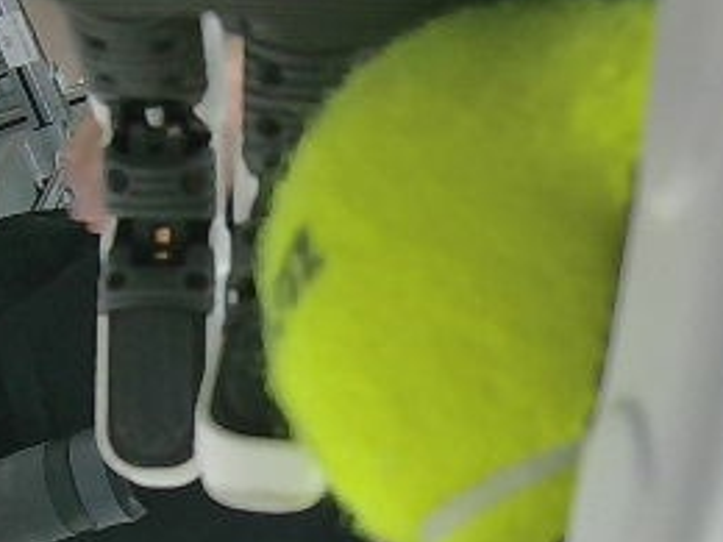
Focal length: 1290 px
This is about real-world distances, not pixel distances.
What is the direct line distance between the spot at (618, 201) and the spot at (521, 540)?
=> 30 mm
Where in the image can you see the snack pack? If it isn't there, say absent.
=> absent
distance camera the spot at (460, 1)
=> 111 mm
the ball at (488, 287) further than 240 mm from cam
(Y/N)
If it isn't there, say absent.
=> N
